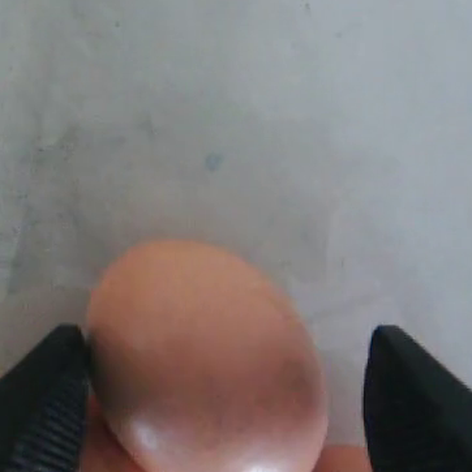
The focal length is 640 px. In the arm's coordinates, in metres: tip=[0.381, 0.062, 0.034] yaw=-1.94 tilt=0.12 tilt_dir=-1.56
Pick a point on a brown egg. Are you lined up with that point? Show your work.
Brown egg: at (205, 374)
Going straight down, the gripper lands at: (232, 370)
Gap right in the image ≈ -0.006 m
Gap up in the image ≈ 0.005 m
Image right, in the arm's axes = (cos(yaw), sin(yaw)) = (cos(-1.94), sin(-1.94)) = (-0.361, -0.933)
Image up, in the arm's axes = (-sin(yaw), cos(yaw)) = (0.933, -0.361)
Move = gap right × image right + gap up × image up = -0.006 × (-0.361, -0.933) + 0.005 × (0.933, -0.361) = (0.007, 0.004) m
New position = tip + move = (0.381, 0.062) + (0.007, 0.004) = (0.388, 0.066) m
Distance to move = √(0.007² + 0.004²) = 0.008 m
Lined up (within 0.02 m)? 0.008 < 0.02, so yes
